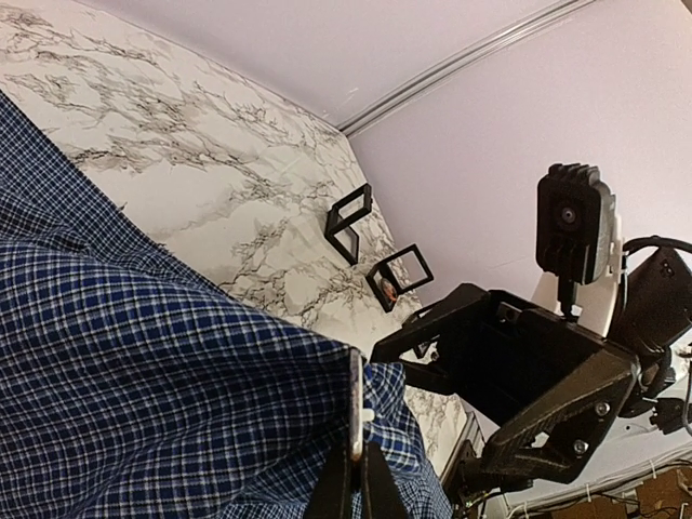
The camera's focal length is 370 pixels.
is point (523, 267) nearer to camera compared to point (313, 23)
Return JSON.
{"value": false}
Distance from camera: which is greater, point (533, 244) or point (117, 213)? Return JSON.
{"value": "point (533, 244)"}
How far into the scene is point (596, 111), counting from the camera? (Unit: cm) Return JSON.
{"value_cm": 60.9}
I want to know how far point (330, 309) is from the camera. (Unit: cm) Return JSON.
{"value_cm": 45.3}
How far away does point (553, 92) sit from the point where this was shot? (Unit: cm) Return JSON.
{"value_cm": 65.1}
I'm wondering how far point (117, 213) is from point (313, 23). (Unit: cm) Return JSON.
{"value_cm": 46.0}
